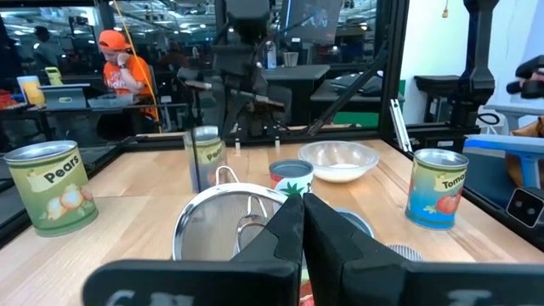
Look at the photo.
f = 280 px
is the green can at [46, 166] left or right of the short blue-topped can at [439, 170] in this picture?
left
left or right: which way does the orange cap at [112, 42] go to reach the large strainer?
right
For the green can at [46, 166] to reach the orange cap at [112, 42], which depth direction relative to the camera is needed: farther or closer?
farther
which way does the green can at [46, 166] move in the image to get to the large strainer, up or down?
down
